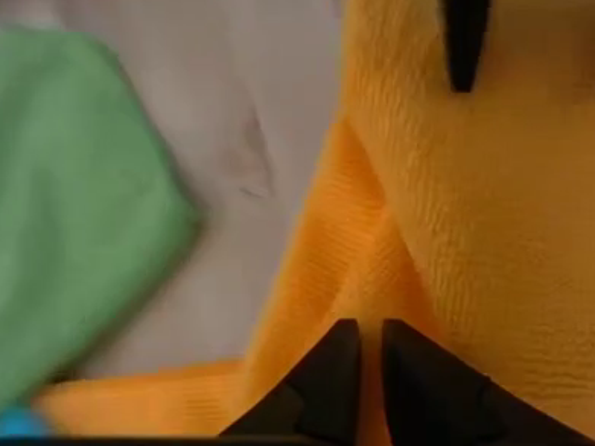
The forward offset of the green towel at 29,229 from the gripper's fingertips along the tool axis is 11.3 cm.
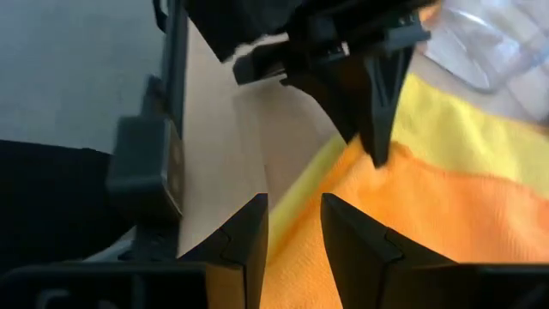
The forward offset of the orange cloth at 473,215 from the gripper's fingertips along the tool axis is 6.6 cm.
